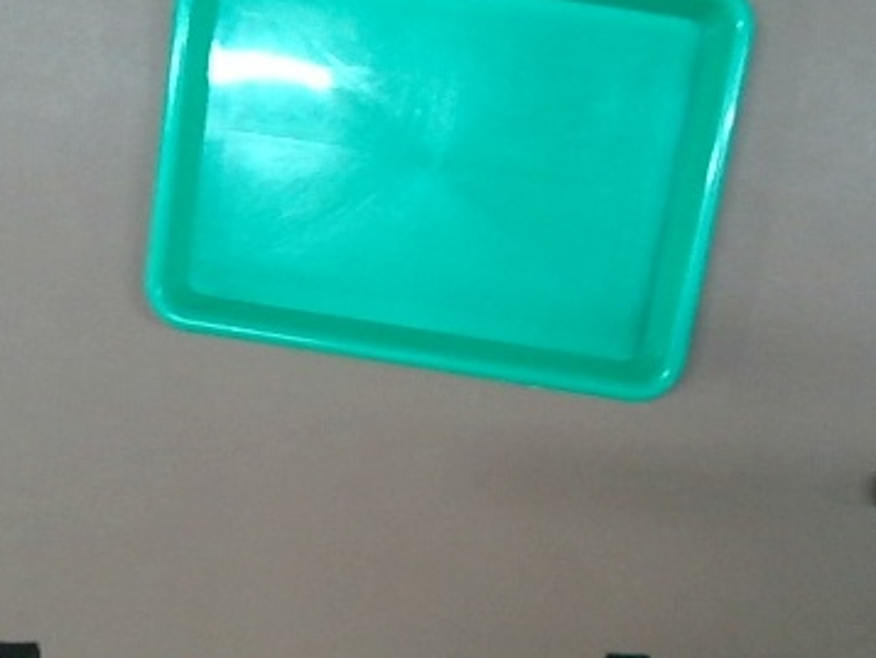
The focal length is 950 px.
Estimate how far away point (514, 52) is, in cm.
58.3
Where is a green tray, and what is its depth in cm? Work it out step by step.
Location: (442, 155)
Opposite edges: (167, 112), (718, 195)
Apparent size = √((718 − 167)² + (195 − 112)²) = 557 px
True size ≈ 33.7 cm
Distance from the camera = focal length × true size / apparent size = 950 × 33.7 / 557 = 57.5 cm
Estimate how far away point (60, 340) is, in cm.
63.1
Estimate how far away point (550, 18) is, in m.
0.58
